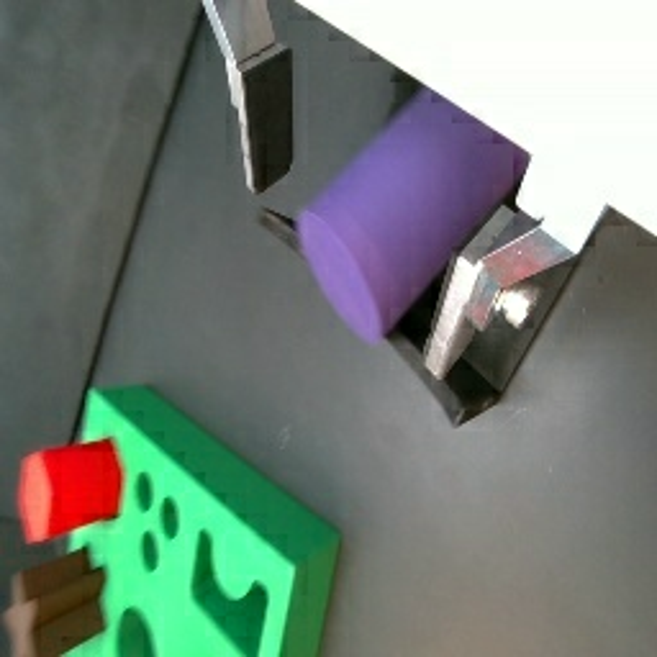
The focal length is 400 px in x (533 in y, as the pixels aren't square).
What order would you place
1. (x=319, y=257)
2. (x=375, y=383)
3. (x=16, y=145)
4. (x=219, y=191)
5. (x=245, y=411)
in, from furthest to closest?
(x=16, y=145), (x=219, y=191), (x=245, y=411), (x=375, y=383), (x=319, y=257)

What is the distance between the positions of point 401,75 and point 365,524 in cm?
19.9

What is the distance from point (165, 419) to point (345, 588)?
0.175 meters

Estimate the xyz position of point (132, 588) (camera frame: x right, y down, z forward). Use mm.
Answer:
(-141, 145, 298)

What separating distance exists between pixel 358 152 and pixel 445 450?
0.482ft

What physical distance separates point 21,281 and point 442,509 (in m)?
0.411

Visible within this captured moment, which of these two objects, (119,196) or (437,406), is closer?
(437,406)

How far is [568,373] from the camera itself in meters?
0.190

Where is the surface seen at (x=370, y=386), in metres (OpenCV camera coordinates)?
(0.031, 0.025, 0.248)

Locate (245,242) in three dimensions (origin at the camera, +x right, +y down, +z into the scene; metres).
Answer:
(-0.058, -0.052, 0.311)

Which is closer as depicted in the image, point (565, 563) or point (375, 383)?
point (565, 563)

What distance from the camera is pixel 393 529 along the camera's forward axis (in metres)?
0.237

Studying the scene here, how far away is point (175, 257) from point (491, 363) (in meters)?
0.274

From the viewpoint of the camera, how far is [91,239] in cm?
38.6

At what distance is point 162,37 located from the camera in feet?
1.116

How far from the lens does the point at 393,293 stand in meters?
0.147

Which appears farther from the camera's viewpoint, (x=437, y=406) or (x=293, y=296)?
(x=293, y=296)

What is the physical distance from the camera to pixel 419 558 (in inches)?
8.97

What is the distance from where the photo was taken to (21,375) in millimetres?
419

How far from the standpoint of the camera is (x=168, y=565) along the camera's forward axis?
27.6 centimetres

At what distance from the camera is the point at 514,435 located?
0.202 m

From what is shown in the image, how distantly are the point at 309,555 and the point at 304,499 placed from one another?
46mm

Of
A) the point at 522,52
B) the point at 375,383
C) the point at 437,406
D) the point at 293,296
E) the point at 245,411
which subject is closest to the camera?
the point at 522,52
